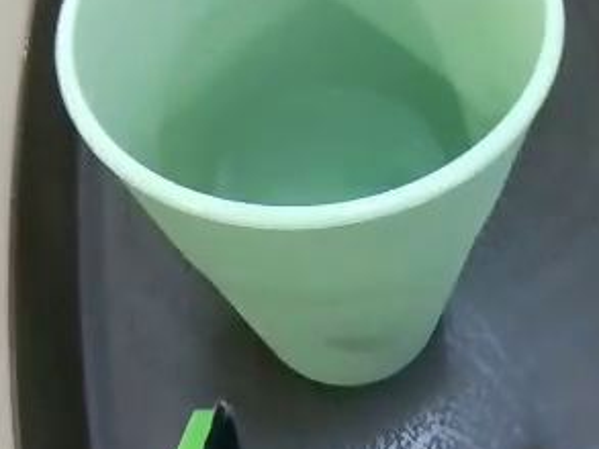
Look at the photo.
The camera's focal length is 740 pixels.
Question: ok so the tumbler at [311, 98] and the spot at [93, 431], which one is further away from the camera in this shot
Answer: I'd go with the spot at [93, 431].

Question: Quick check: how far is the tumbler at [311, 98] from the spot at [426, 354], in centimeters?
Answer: The distance is about 10 cm.

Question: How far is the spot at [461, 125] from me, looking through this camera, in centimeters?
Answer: 19 cm from the camera.

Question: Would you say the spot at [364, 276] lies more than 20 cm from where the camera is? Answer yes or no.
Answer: no

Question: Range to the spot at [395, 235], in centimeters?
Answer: Close to 11 cm.

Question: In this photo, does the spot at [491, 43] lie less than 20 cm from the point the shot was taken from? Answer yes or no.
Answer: yes

